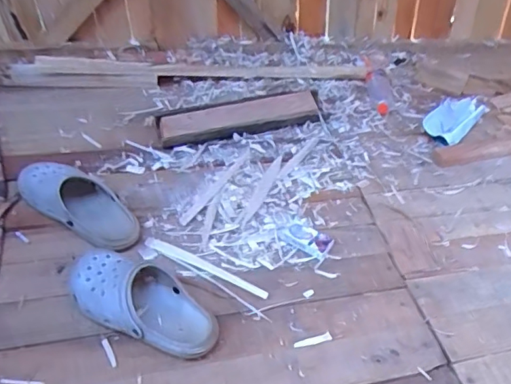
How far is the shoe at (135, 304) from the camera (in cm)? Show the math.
Edge pixels: (69, 271), (219, 335)
Actual size parallel to the image plane ≈ 26.4 cm
Size in the image = √((219 − 69)² + (335 − 271)²) = 163 px
Focal length ≈ 500 px
Distance from the camera = focal length × actual size ÷ size in the image = 500 × 26.4 ÷ 163 = 81.0 cm
